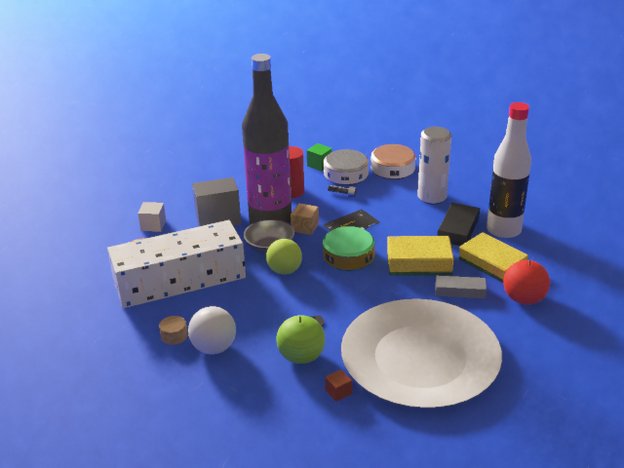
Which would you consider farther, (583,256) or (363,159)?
(363,159)

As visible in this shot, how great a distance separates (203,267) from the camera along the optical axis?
1304 mm

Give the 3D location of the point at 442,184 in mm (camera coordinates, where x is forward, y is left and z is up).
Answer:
(1491, -232, 88)

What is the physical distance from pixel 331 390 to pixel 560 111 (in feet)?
3.257

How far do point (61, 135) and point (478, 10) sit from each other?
122.8 cm

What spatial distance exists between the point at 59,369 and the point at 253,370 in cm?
26.9

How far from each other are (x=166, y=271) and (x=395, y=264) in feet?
1.168

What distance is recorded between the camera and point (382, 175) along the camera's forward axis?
5.216 feet

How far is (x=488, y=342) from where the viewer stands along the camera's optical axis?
1.182 metres

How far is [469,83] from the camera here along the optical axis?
194.9 cm

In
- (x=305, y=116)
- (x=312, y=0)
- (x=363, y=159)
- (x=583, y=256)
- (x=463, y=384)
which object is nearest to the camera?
(x=463, y=384)

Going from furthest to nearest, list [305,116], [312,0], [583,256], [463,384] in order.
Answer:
[312,0], [305,116], [583,256], [463,384]

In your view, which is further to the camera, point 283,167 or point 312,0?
point 312,0

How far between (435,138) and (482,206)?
16.2 centimetres

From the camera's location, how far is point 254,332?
1.234 meters

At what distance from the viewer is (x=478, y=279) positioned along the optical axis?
4.260 ft

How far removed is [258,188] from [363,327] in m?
0.331

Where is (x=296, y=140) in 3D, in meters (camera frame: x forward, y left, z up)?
(1.729, 0.031, 0.191)

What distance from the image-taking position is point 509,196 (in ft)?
4.516

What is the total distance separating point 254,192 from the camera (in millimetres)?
1422

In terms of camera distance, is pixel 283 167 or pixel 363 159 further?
pixel 363 159

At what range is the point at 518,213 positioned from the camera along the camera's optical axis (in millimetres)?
1398

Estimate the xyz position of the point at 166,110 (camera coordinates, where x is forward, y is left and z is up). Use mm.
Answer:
(1859, 320, 271)
